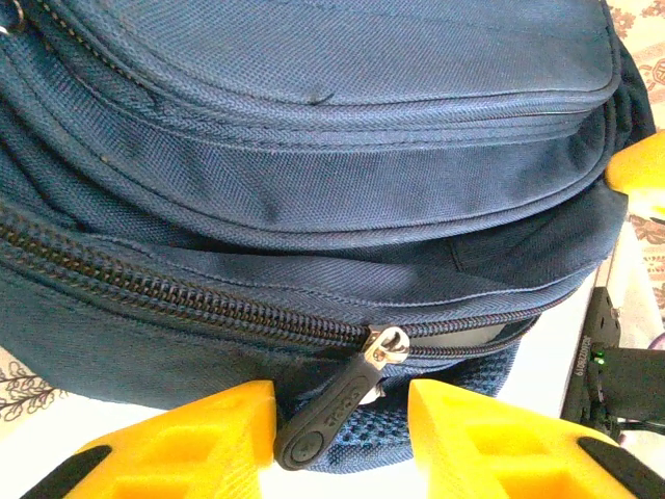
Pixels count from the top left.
Operator: In this picture, how far from the camera is pixel (313,480)?
Robot: 15.9 centimetres
Operator: Depth to pixel (299,465), please.
Robot: 8.5 centimetres
Operator: Distance of pixel (280,423) from camera < 6.4 centimetres? Reply YES or NO.
Robot: NO
Operator: What depth does the camera see pixel (266,190) at?
Robot: 10.5 centimetres
Operator: distance camera pixel (461,122)
Robot: 12.5 centimetres
Operator: How far from the camera would you say pixel (33,113) is?
Robot: 8.2 centimetres
